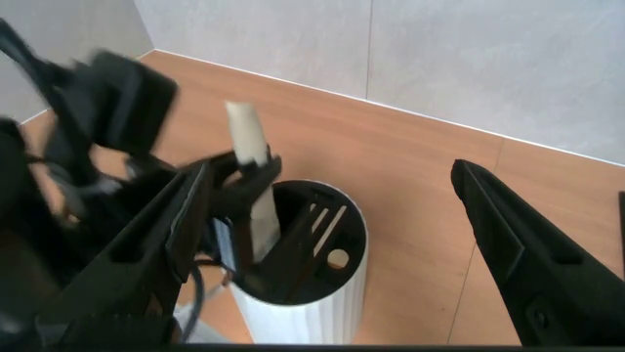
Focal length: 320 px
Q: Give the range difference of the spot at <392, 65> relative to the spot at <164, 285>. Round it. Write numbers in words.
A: Sixty-one centimetres.
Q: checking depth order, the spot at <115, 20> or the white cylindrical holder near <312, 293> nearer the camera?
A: The white cylindrical holder near <312, 293>.
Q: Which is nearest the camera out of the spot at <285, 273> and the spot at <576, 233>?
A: The spot at <285, 273>.
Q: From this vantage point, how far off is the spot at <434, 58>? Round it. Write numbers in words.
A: Sixty-three centimetres.
